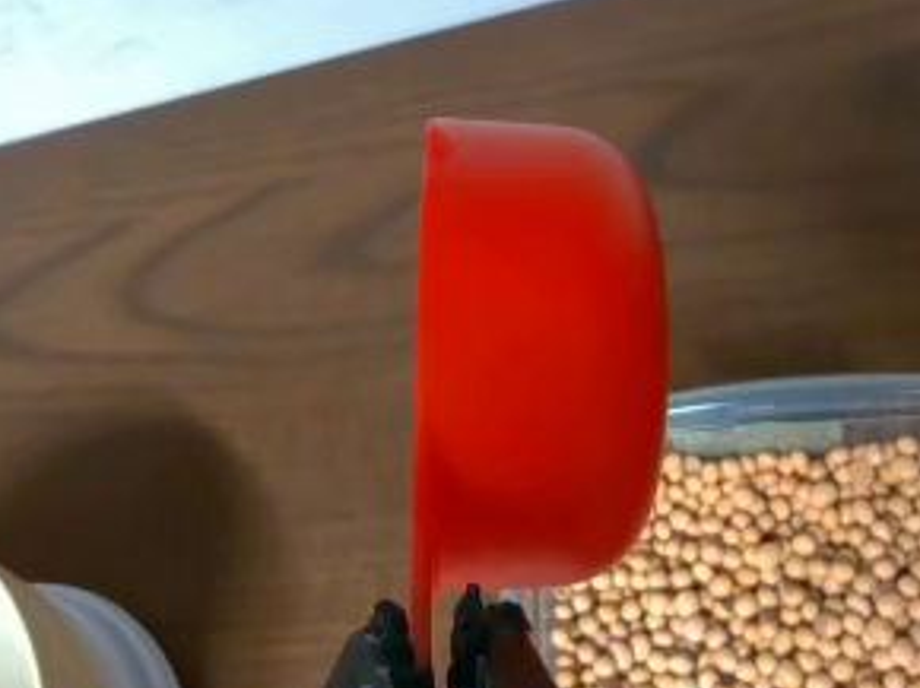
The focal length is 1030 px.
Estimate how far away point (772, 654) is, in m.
0.28
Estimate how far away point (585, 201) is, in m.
0.10
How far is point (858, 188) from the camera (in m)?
0.38
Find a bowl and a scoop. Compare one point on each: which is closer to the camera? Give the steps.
Bowl: at (810, 416), depth ≈ 28.8 cm
Scoop: at (540, 252), depth ≈ 9.9 cm
Depths: 9.9 < 28.8
Closer to the camera: scoop
